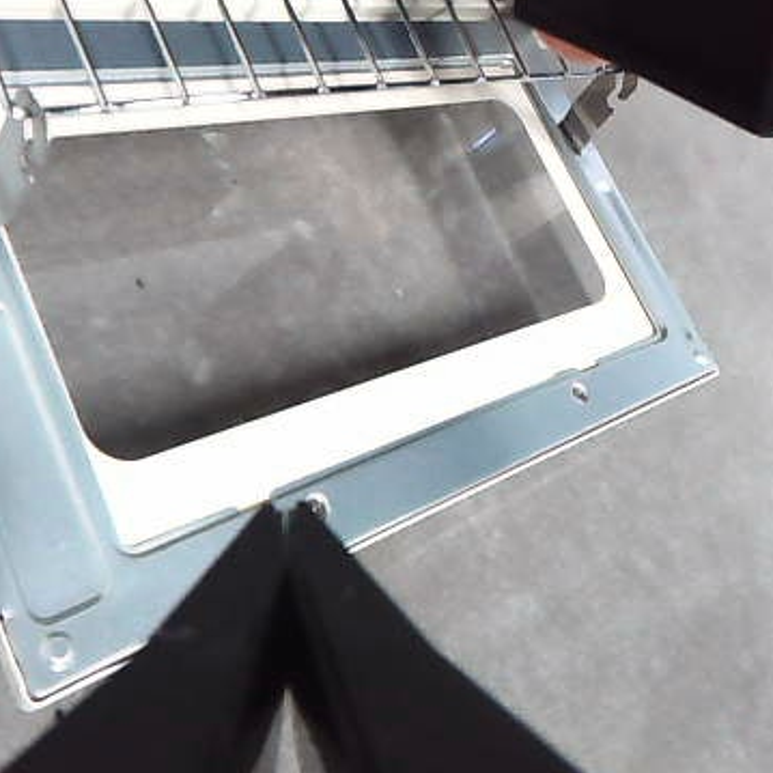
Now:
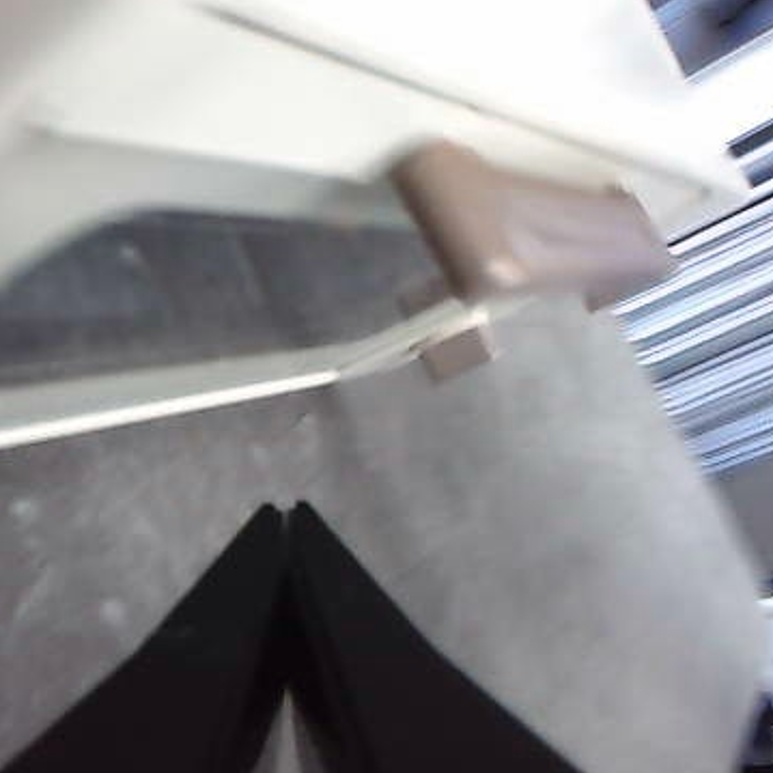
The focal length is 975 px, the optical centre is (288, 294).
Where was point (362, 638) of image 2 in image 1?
on the gripper
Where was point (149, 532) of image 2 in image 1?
[336, 172]
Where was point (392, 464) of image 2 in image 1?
[604, 148]
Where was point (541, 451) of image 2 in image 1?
out of view
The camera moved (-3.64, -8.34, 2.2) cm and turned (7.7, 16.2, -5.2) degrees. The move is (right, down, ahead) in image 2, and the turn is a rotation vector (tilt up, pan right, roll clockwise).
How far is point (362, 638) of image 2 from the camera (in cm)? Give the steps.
Same point in image 1: it moves with the camera, so can't triangulate
Depth ≈ 8.5 cm
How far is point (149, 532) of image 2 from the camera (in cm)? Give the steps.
Same point in image 1: (336, 172)
Lens distortion: small
Without the rotation = (336, 172) rotated by (-7.7, -16.2, 5.2) degrees = (62, 295)
Parallax in y = 295 - 532 = -237 px
Pixels from centre = 295 - 294 = 1 px
Depth = (focal length · move down - pixels from centre · move ahead) / parallax = (975 · (-8.34) - 1 · 2.2) / (-237) = (-8131.5 - 2.2) / (-237) = -8133.7 / (-237) = 34.3 cm
